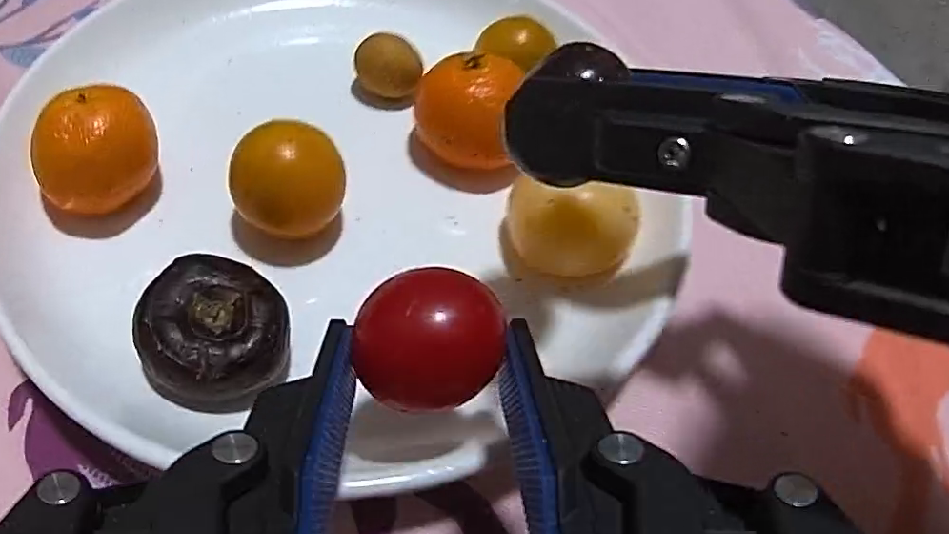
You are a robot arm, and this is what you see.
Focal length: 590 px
For the red tomato, the width is 0.030m.
Looking through the camera, the red tomato is about 0.107m away.
distance from the red tomato at (430,339) to the white plate at (206,15) is roughly 0.219m
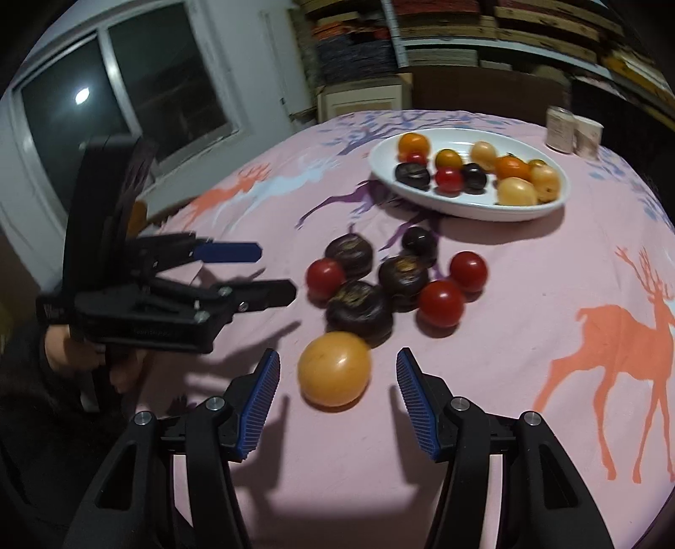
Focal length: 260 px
For the yellow-orange fruit, the width is 0.041m.
Looking through the camera, the yellow-orange fruit is about 0.129m away.
distance from the yellow-orange fruit at (334,368) to the white oval plate at (472,209) is roughly 0.168m
